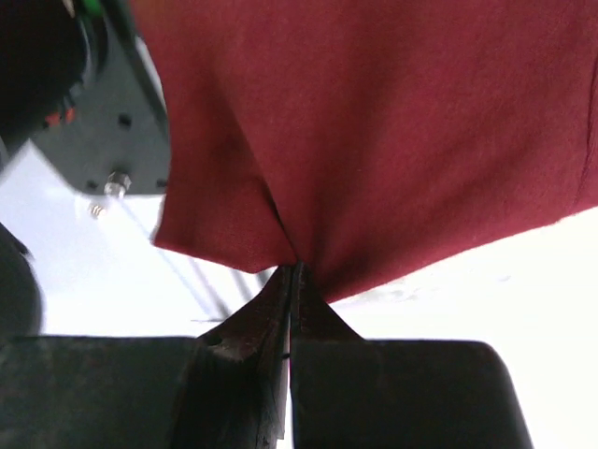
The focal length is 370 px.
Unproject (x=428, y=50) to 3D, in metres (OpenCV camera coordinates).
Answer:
(0.039, -0.054, 0.115)

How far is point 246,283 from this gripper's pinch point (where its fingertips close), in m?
0.159

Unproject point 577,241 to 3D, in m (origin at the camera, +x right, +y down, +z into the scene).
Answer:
(0.166, 0.012, 0.221)

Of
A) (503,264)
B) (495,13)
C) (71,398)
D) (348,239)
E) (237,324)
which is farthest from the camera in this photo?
(503,264)

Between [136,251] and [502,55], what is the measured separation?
0.828ft

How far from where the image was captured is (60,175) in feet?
0.643

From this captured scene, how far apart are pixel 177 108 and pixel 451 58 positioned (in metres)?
0.097

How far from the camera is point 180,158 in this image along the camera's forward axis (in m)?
0.146

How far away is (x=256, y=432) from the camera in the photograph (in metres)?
0.071

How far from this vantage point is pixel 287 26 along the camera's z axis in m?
0.116

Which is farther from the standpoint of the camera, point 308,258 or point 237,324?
point 308,258

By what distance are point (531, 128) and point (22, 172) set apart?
0.838 ft

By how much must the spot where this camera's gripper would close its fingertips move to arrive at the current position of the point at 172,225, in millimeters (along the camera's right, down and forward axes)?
(-50, -17, 3)

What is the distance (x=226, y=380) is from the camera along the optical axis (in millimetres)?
48

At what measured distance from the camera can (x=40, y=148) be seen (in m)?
0.181

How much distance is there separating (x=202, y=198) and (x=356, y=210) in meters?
0.061

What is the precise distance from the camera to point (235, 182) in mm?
139

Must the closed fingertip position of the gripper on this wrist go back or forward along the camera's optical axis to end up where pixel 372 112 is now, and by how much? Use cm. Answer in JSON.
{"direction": "back", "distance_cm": 2.6}

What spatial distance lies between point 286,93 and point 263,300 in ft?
0.224

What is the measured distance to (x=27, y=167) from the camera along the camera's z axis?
207 mm

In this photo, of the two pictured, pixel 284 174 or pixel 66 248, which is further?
pixel 66 248

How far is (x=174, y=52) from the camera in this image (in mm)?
125

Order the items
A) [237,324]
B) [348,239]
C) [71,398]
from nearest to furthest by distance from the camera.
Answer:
[71,398] < [237,324] < [348,239]

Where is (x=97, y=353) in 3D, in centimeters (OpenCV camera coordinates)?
(-1.9, 1.2, 3.3)

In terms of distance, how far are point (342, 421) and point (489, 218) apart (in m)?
0.121

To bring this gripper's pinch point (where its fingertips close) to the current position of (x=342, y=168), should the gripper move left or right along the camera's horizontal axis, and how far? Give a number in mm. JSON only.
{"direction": "right", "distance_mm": 18}

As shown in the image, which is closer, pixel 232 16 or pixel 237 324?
pixel 237 324
